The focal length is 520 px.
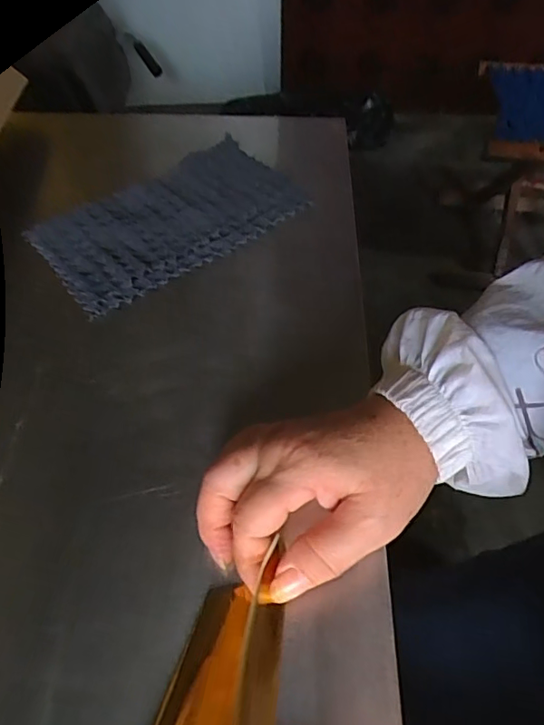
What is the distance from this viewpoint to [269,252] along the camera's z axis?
392 mm

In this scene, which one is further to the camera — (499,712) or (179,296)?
(179,296)

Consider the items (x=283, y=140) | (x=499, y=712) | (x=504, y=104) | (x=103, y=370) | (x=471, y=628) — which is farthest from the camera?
(x=504, y=104)

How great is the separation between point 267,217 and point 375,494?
9.91 inches

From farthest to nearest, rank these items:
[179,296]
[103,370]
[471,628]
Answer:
[179,296], [103,370], [471,628]

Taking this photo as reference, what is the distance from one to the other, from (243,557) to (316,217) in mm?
277

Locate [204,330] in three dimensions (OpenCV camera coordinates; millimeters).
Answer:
(-46, -22, 350)

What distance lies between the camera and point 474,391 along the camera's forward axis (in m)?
0.229

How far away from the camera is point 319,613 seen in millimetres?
251

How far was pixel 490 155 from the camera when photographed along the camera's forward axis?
0.685m

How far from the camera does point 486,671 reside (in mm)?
270

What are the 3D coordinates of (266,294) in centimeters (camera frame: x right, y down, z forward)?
(-0.4, -4.9, 37.2)

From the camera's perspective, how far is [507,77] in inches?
27.94

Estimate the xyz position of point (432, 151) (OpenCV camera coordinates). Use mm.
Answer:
(324, -424, 1036)

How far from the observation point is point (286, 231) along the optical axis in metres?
0.405

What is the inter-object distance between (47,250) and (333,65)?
0.868 m

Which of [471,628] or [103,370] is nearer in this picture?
[471,628]

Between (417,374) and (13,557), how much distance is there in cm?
22.6

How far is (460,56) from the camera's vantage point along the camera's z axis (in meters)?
0.989

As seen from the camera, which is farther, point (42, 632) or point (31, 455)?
point (31, 455)

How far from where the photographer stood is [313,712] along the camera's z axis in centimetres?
22.8

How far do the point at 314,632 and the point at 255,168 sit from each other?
13.84 inches

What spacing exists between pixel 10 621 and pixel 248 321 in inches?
8.62
